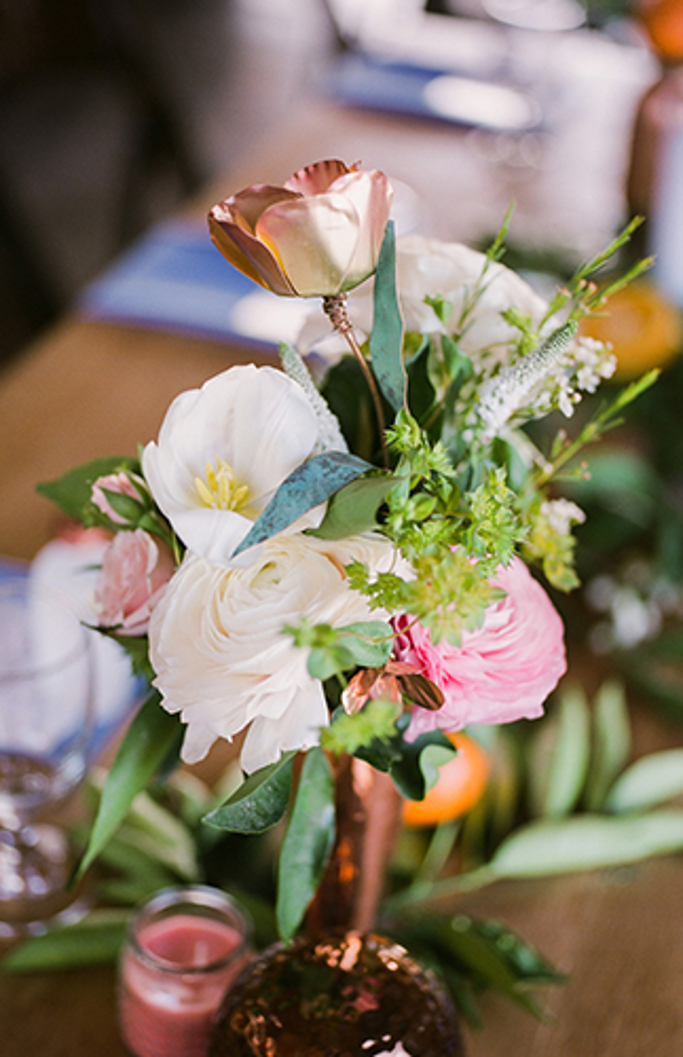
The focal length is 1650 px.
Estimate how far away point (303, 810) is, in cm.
71.6
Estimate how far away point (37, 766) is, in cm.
95.5
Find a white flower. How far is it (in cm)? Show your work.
Position in the image: (252, 643)
Edges: (182, 755), (352, 538)
Size in pixels = √((352 - 182)² + (755 - 538)²) = 276 px
Actual size ≈ 10.3 cm
Distance from the camera = focal length × actual size / size in pixels = 1650 × 10.3 / 276 = 61.6 cm
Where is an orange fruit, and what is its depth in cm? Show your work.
Position in the image: (453, 785)
Edges: (419, 825), (483, 749)
Size in pixels = √((483 - 419)² + (825 - 749)²) = 99 px
Actual size ≈ 6.0 cm
Distance from the camera = focal length × actual size / size in pixels = 1650 × 6.0 / 99 = 100.0 cm
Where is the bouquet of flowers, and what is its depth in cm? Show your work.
Position in the image: (345, 516)
Edges: (282, 935), (447, 244)
Size in pixels = √((447 - 282)² + (935 - 244)²) = 710 px
Actual size ≈ 27.2 cm
Distance from the camera = focal length × actual size / size in pixels = 1650 × 27.2 / 710 = 63.2 cm
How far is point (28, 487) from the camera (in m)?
1.341
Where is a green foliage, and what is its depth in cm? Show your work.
Position in the image: (388, 326)
Edges: (390, 220), (394, 409)
Size in pixels = √((394 - 390)² + (409 - 220)²) = 189 px
Actual size ≈ 7.4 cm
Distance from the camera = focal length × actual size / size in pixels = 1650 × 7.4 / 189 = 64.6 cm
